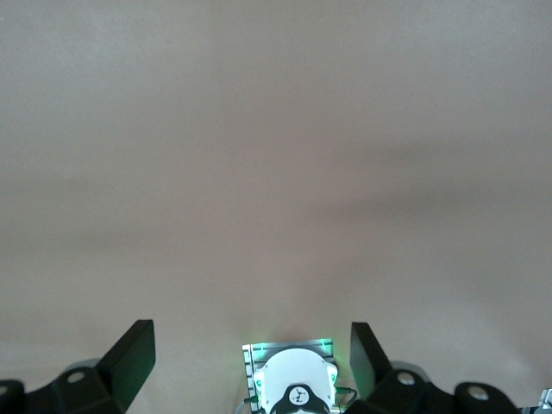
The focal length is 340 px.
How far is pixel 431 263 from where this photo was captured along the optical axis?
65.7cm

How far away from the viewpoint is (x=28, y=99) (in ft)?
1.698

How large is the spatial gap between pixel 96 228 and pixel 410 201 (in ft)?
1.879

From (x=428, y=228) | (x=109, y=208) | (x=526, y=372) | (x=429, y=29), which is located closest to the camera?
(x=429, y=29)

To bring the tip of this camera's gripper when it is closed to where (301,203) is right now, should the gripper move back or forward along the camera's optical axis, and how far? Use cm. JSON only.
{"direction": "forward", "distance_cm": 43.6}

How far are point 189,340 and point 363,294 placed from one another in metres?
0.377

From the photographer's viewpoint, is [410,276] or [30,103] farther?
[410,276]

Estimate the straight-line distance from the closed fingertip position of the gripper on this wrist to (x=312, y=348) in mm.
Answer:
616

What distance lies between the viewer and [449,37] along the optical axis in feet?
1.671

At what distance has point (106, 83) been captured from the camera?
0.514 m

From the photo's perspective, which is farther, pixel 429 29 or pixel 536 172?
pixel 536 172

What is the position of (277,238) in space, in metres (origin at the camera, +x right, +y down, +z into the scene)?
(-0.002, 0.056, 0.623)

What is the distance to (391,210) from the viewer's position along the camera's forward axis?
61.1 cm

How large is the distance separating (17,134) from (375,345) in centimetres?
63.9

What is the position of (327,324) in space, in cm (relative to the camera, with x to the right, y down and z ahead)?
(10.3, 24.5, 70.1)

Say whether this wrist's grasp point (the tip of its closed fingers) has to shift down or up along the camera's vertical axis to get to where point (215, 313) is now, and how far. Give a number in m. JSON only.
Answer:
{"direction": "down", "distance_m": 0.155}

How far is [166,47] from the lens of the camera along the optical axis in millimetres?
499

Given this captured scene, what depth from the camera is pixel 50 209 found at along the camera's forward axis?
1.916 ft

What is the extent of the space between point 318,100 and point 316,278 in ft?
1.097

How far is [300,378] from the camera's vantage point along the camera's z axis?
66.6 cm

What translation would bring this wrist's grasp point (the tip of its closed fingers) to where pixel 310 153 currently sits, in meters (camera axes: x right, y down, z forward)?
(0.066, -0.152, 0.403)

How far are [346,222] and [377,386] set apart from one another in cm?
52.1

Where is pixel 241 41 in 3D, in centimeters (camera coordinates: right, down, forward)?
(-5.6, -25.1, 50.0)

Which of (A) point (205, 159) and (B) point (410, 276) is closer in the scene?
(A) point (205, 159)

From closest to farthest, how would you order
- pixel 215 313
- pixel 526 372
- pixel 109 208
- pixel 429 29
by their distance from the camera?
pixel 429 29, pixel 109 208, pixel 215 313, pixel 526 372

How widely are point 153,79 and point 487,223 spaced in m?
0.645

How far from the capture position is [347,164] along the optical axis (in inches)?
22.71
